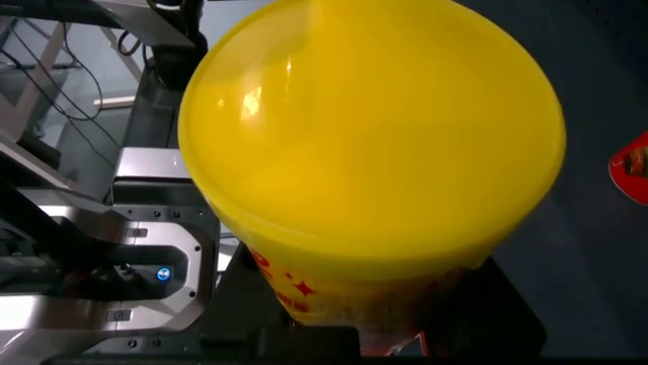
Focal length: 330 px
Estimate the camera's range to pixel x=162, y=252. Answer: It's 18.7in away.
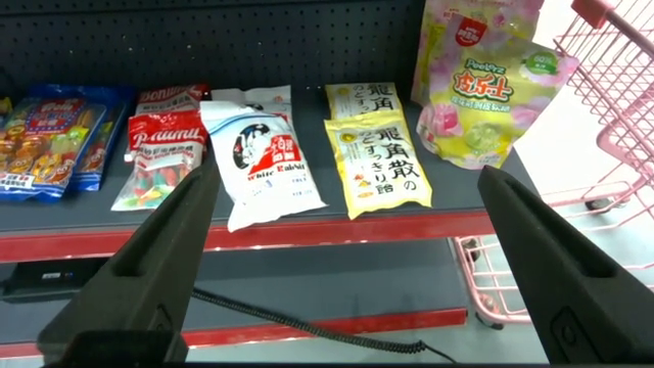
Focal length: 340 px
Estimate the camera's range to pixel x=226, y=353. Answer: It's 28.9in away.
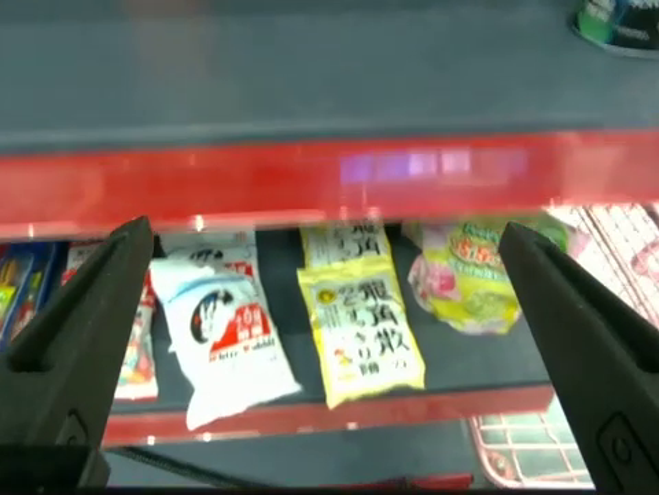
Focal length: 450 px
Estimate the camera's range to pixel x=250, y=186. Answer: It's 8.2in away.
